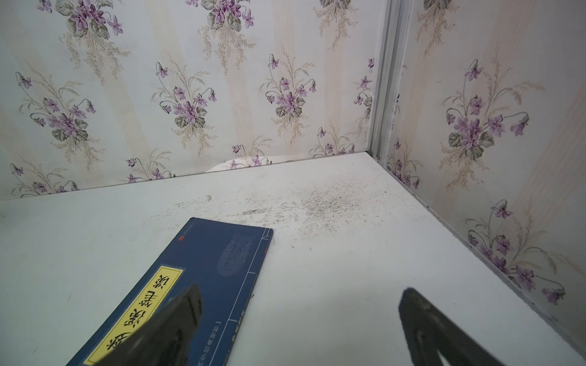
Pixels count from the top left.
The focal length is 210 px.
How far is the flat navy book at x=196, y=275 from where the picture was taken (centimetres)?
24.2
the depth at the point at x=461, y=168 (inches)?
12.8
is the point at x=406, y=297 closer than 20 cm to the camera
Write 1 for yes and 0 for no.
1
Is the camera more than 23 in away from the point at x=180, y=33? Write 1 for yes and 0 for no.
0
